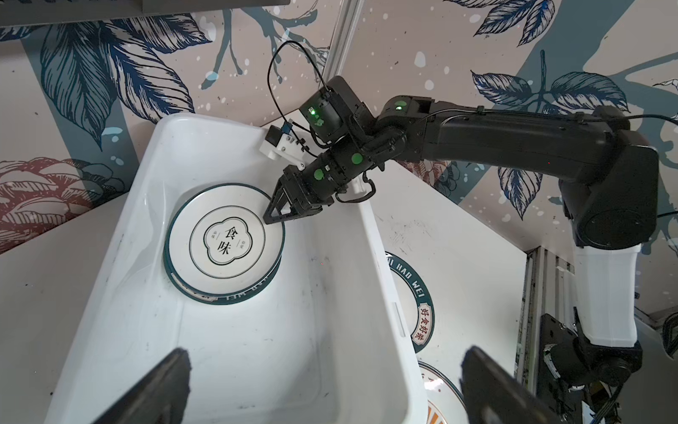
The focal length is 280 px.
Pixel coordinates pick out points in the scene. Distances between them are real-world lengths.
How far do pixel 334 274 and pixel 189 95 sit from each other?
400mm

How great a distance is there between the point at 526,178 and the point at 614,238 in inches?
17.25

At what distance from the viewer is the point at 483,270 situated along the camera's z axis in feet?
2.164

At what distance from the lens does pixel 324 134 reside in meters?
0.379

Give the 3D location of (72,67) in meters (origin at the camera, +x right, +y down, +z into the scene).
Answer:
(-0.340, -0.171, 0.336)

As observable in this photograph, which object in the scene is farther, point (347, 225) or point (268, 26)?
point (268, 26)

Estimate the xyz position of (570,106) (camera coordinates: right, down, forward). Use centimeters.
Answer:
(46.8, -20.2, 59.5)

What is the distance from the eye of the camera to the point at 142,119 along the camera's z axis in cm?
45.3

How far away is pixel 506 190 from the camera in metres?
0.757

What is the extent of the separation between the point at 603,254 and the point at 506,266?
0.359 meters

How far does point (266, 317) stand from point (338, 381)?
13.2 centimetres

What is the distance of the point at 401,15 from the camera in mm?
673

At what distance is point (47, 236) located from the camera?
1.301 feet

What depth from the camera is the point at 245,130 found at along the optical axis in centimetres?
45.7

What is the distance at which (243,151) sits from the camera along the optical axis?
0.481 meters

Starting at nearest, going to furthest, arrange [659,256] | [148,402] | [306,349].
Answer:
[148,402] → [306,349] → [659,256]

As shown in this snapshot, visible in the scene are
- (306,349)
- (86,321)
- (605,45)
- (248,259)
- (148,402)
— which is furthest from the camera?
(605,45)

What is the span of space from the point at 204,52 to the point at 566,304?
0.897 m

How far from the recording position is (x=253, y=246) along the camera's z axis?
1.562 ft

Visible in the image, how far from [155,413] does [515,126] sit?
14.06 inches

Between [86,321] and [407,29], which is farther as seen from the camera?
[407,29]

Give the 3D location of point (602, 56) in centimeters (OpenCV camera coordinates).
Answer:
(47.6, -26.6, 53.2)

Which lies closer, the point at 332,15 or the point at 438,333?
the point at 438,333
